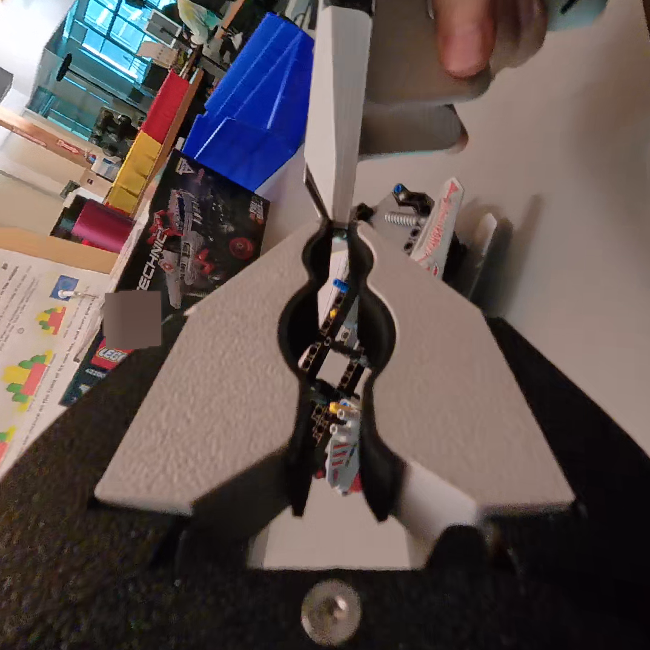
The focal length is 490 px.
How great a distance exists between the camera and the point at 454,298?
0.332ft

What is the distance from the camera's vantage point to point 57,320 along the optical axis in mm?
583

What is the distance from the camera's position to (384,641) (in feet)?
0.168

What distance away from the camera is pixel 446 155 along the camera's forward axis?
345mm

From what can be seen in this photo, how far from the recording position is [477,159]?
315mm

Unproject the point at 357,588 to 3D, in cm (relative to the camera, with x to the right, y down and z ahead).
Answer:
(0.4, 2.7, 5.5)

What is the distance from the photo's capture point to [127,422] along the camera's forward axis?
0.078 meters

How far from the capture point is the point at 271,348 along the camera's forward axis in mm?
90

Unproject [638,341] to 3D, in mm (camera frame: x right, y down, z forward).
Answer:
(124, 5, 190)

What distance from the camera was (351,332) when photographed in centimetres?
28.7

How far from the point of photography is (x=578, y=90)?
260 millimetres
